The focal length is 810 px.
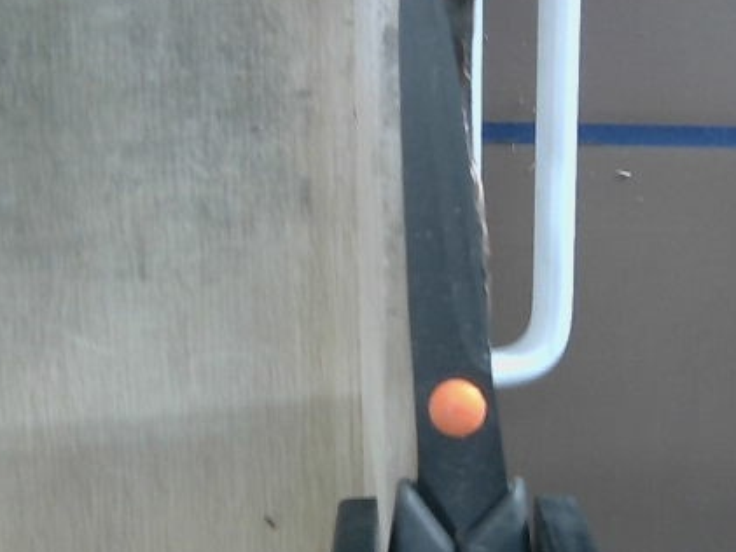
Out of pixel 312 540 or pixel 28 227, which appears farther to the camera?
pixel 312 540

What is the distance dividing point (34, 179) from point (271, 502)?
121 mm

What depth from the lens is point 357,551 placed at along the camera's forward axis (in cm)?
13.7

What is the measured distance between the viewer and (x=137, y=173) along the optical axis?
234mm

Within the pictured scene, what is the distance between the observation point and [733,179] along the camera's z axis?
381 mm

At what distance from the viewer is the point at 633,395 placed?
0.395 m

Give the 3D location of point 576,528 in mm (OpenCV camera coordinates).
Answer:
(36, 44, 142)

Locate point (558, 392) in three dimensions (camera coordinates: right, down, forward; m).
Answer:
(0.092, 0.056, 0.391)

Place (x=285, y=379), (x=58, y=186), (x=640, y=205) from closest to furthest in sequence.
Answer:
(x=58, y=186) < (x=285, y=379) < (x=640, y=205)

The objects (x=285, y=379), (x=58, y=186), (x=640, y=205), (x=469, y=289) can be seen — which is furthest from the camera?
(x=640, y=205)

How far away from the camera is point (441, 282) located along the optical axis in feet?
0.473

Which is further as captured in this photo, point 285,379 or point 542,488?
point 542,488

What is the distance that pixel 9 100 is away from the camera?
0.225m

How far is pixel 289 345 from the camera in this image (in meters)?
0.252

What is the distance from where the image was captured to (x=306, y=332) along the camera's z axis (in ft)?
0.828

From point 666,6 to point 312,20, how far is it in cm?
20.4

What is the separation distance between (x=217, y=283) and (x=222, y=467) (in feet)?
0.190

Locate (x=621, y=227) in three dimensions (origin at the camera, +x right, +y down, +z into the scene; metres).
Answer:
(0.120, -0.023, 0.380)

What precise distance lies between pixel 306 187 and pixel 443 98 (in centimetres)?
10.3

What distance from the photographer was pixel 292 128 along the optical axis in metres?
0.241

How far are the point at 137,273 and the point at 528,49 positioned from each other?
0.693ft

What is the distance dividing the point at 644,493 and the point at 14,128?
33.2 cm

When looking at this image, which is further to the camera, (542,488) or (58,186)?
(542,488)
